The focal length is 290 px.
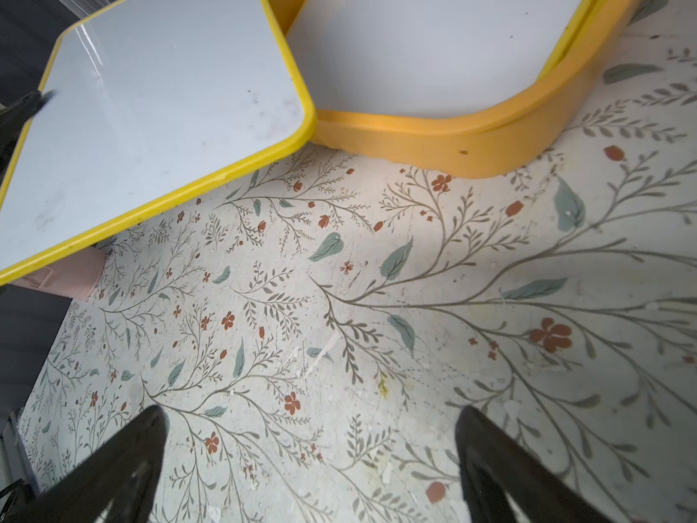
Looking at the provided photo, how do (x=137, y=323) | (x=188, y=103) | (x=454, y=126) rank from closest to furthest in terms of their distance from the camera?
1. (x=454, y=126)
2. (x=188, y=103)
3. (x=137, y=323)

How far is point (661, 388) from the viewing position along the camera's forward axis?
13.8 centimetres

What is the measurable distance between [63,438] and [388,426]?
1.483 ft

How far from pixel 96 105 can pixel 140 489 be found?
0.23m

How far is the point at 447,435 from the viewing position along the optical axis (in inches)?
6.48

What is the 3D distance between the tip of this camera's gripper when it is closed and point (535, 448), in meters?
0.11

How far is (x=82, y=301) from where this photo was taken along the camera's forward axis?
1.495 ft

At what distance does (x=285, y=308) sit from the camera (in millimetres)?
243

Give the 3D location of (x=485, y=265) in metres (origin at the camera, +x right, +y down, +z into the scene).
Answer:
(0.079, 0.002, 0.184)

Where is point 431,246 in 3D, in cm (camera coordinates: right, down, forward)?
(5.4, -1.0, 20.3)

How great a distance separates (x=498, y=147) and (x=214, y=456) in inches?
10.95

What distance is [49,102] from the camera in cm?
20.0

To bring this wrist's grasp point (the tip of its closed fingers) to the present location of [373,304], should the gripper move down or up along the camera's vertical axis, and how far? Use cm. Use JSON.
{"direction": "up", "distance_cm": 2.1}

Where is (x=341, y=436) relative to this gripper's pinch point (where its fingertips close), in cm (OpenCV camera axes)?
(0.5, 5.4, 9.3)

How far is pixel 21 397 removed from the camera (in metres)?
0.47

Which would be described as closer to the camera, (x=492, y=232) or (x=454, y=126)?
(x=454, y=126)

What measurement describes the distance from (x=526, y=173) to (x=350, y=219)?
11.8 centimetres

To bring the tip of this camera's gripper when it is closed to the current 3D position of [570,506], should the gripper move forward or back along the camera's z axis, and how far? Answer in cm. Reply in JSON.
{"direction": "back", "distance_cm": 3.0}

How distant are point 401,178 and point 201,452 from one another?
0.872ft

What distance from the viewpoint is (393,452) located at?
0.17 metres

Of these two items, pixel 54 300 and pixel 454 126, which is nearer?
pixel 454 126

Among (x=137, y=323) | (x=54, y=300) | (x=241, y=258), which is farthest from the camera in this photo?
(x=54, y=300)

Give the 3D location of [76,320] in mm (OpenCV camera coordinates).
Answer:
(-464, 94, 447)

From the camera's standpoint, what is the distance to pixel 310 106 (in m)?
0.14

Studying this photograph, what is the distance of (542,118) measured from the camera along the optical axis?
0.472 ft

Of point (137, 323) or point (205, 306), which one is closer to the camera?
point (205, 306)

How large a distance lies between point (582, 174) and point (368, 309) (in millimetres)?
140
